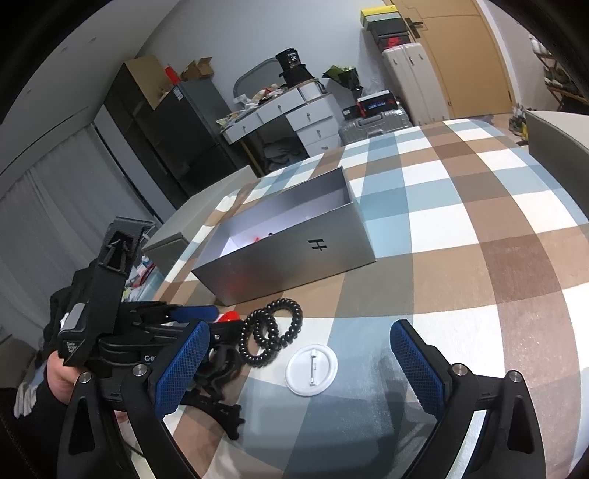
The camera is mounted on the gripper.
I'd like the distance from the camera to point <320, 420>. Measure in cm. 11.9
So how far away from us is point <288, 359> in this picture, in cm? 16.8
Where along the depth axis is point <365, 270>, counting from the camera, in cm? 19.9
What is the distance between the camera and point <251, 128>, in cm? 164.7
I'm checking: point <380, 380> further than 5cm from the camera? Yes
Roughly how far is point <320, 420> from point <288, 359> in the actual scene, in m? 0.059
